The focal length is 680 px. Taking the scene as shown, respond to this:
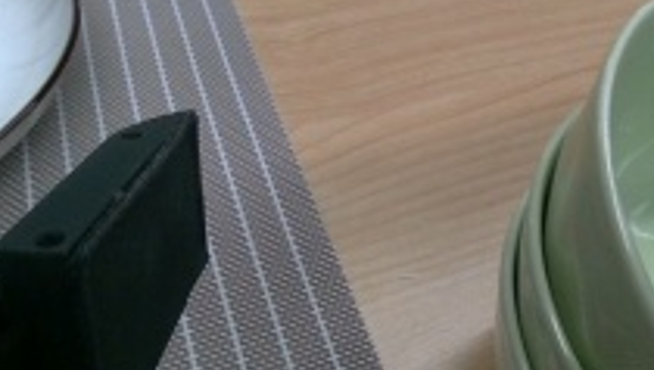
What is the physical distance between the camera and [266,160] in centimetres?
24.9

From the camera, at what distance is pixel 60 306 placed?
65 mm

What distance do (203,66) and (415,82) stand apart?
0.285 feet

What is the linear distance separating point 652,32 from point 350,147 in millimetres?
142

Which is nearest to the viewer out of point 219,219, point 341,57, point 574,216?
point 574,216

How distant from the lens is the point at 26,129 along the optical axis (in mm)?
219

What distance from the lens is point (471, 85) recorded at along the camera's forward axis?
0.281m

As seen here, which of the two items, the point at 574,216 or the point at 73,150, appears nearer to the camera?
the point at 574,216

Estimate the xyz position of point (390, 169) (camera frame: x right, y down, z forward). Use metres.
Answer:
(0.024, -0.006, 0.251)

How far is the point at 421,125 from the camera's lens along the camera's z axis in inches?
10.42

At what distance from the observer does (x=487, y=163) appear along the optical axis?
25.5 centimetres

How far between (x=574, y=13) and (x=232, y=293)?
21.6 centimetres

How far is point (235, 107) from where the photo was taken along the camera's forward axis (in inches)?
10.37

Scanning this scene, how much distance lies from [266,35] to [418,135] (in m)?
0.082

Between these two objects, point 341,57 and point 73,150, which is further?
point 341,57

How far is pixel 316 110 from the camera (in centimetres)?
26.7

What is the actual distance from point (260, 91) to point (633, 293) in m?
0.202

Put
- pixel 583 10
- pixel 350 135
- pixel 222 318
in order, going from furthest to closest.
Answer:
pixel 583 10 > pixel 350 135 > pixel 222 318

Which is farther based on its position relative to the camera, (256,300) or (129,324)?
(256,300)

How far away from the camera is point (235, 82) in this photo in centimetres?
27.2

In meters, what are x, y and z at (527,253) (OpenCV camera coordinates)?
(0.037, 0.013, 0.124)

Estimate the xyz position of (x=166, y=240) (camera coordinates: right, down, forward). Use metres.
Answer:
(-0.019, 0.006, 0.083)

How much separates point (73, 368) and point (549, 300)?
8.4cm
